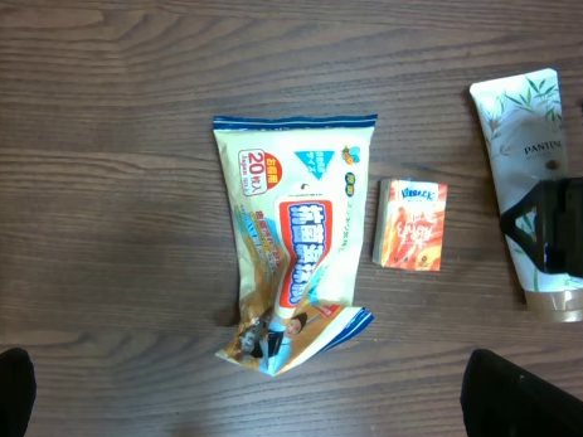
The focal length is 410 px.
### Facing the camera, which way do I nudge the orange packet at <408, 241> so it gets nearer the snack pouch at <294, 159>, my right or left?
right

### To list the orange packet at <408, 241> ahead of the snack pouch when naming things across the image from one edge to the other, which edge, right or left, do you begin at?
right

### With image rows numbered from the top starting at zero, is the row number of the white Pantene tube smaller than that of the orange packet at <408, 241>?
yes

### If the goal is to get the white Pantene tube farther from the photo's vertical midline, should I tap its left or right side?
left

